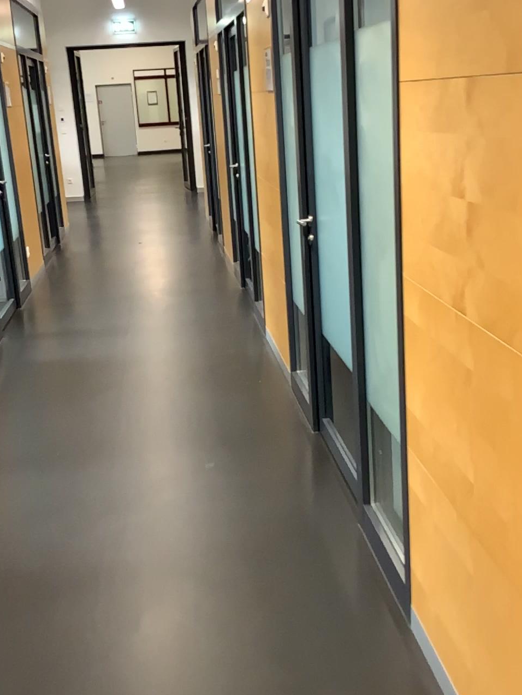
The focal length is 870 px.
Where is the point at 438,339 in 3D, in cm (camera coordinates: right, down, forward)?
(42, -2, 205)

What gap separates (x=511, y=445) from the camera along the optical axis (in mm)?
1676

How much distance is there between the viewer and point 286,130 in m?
4.31

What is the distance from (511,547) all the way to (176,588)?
4.72 ft

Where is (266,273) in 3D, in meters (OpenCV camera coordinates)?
(0.03, -0.42, 4.95)

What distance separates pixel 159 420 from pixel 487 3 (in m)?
3.08

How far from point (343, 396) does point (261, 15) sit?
6.44ft

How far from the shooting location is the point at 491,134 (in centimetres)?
161

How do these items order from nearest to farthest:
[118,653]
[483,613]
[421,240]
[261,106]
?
[483,613], [421,240], [118,653], [261,106]

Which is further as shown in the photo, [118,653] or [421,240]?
[118,653]

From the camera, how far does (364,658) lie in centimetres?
248

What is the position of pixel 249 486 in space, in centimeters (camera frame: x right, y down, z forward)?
(-5, 56, 357)

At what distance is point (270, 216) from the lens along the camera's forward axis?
4.66 metres

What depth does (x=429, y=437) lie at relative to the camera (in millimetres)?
2195

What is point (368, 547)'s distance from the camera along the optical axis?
9.86ft

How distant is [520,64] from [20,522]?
264 centimetres

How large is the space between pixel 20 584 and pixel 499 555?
1.78m

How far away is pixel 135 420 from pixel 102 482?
692 millimetres

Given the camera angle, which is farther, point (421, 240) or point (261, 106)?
point (261, 106)

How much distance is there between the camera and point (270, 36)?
4.21 m

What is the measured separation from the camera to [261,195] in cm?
469

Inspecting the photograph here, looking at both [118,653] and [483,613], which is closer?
[483,613]

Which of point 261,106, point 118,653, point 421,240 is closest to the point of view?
point 421,240
